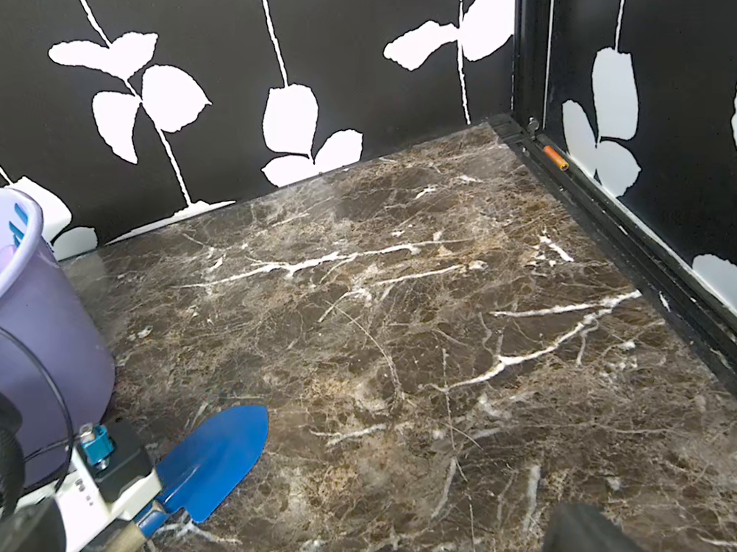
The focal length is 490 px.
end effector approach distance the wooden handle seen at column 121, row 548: 0.132 m
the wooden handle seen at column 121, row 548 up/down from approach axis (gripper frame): down by 0.210 m
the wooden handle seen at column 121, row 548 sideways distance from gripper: left by 0.112 m
